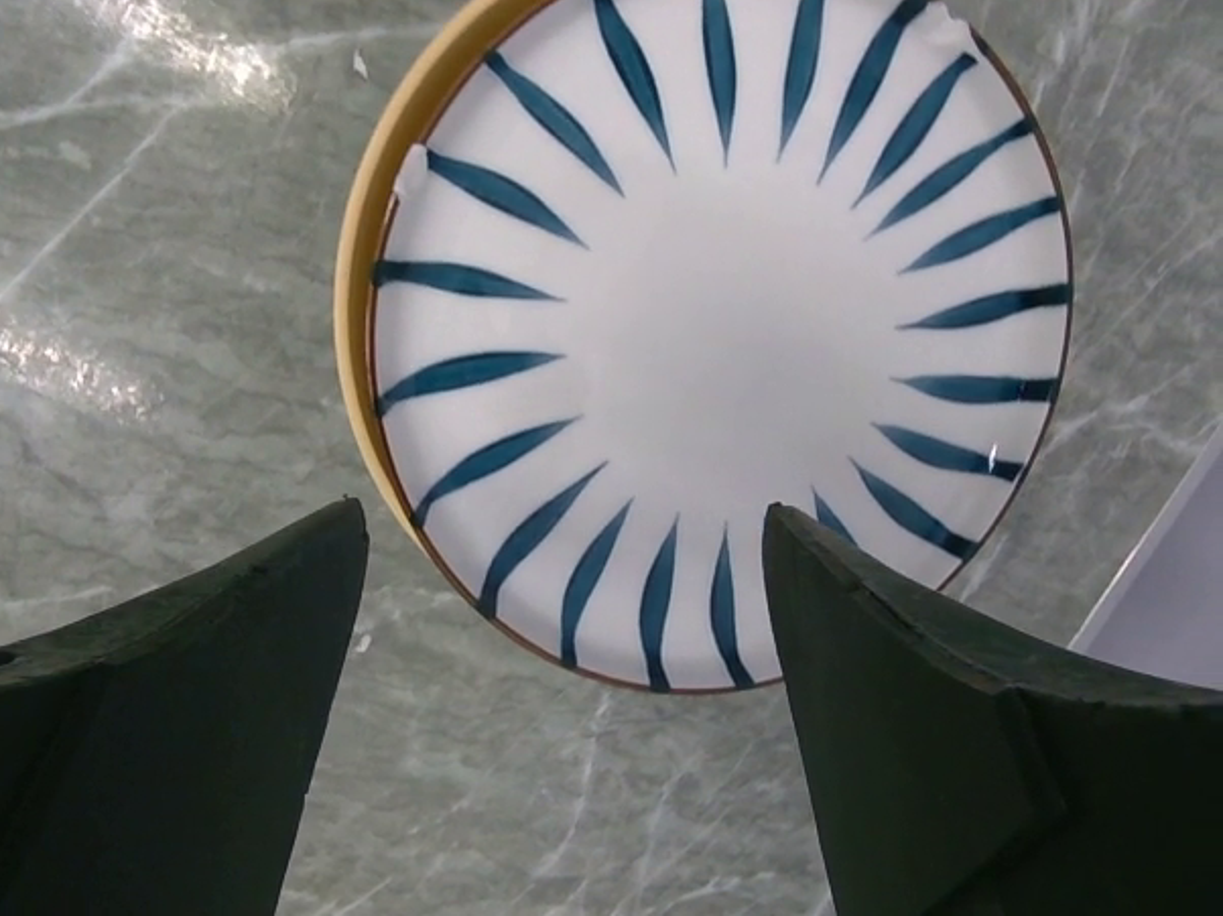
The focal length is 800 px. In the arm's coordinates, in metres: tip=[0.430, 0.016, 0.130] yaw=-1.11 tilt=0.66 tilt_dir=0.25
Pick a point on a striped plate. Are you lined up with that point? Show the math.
Striped plate: pixel (716, 254)
Where the gripper would land if lowered vertically: (530, 436)
Gap right in the picture ≈ 0.052 m
Gap up in the picture ≈ 0.048 m
Picture right, in the arm's axes = (cos(yaw), sin(yaw)) = (cos(-1.11), sin(-1.11)) = (0.445, -0.896)
Picture up, in the arm's axes = (-sin(yaw), cos(yaw)) = (0.896, 0.445)
Move = gap right · picture right + gap up · picture up = 0.052 · (0.445, -0.896) + 0.048 · (0.896, 0.445) = (0.066, -0.025) m
Target = tip + move = (0.430, 0.016) + (0.066, -0.025) = (0.496, -0.009) m
Distance to move = √(0.066² + (-0.025)²) = 0.071 m
Lined up (within 0.02 m)? 0.071 ≥ 0.02, so no
